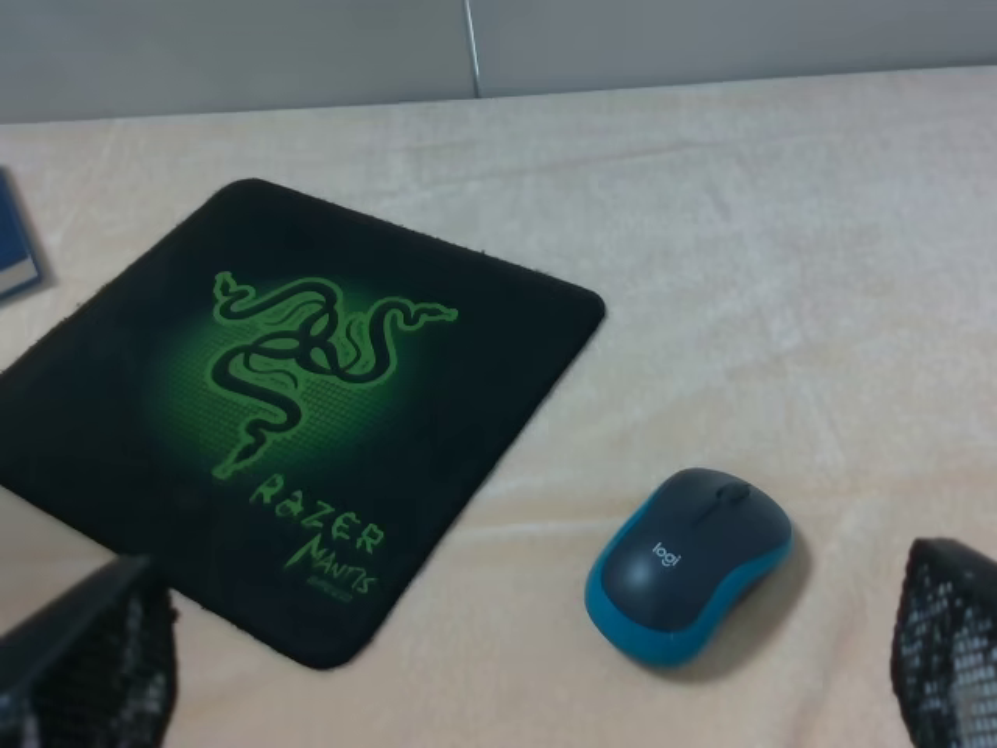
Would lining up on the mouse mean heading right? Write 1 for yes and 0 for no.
1
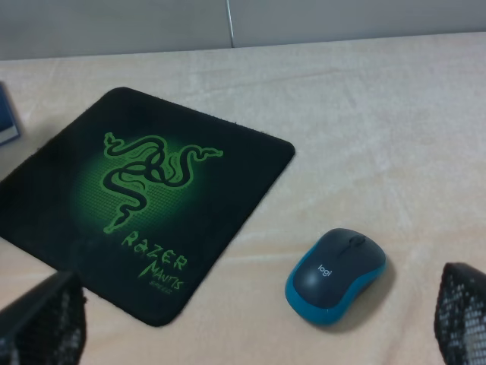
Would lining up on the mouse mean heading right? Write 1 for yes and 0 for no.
1
